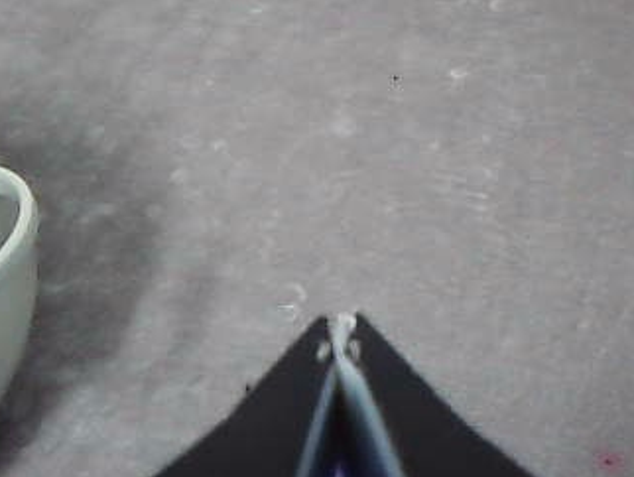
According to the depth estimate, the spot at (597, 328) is 42cm from the camera.
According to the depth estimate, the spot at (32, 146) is 52cm from the camera.
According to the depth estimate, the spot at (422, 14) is 60cm from the camera.
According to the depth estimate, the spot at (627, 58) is 56cm from the camera.
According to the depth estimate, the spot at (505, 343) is 42cm from the camera.
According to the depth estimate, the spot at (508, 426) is 39cm from the camera.
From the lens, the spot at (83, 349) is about 43cm away.
